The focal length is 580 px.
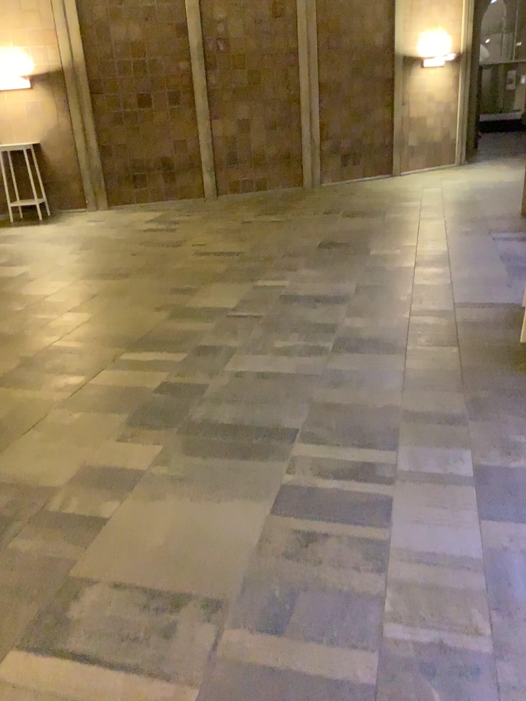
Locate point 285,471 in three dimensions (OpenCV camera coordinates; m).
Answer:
(0.10, 0.55, 2.48)

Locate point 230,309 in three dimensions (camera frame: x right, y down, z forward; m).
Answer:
(-0.25, -0.26, 4.53)

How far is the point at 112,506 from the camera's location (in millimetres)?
2314

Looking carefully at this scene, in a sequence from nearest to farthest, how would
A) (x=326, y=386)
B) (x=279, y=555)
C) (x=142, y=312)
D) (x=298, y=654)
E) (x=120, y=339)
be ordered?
(x=298, y=654) < (x=279, y=555) < (x=326, y=386) < (x=120, y=339) < (x=142, y=312)

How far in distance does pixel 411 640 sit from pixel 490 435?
125 cm

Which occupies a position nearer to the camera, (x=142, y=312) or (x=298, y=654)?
(x=298, y=654)

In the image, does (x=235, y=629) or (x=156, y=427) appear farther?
(x=156, y=427)

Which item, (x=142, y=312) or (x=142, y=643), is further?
(x=142, y=312)

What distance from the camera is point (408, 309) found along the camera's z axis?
426 cm

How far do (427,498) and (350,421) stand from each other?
66 cm

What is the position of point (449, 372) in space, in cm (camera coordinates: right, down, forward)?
(105, 17, 326)

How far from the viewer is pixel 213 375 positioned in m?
3.44

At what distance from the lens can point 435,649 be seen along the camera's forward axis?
1.62m

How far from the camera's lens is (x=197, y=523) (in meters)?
2.19

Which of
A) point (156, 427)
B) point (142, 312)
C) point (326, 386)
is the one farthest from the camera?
point (142, 312)

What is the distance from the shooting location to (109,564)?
2.01 metres

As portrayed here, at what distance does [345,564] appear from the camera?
194 centimetres

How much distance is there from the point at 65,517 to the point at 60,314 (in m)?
2.74

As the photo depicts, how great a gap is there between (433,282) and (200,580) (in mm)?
3564

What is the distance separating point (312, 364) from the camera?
3.49 m

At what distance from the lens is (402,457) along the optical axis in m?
2.51

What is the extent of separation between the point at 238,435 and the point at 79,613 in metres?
1.15

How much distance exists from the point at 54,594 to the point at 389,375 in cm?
205
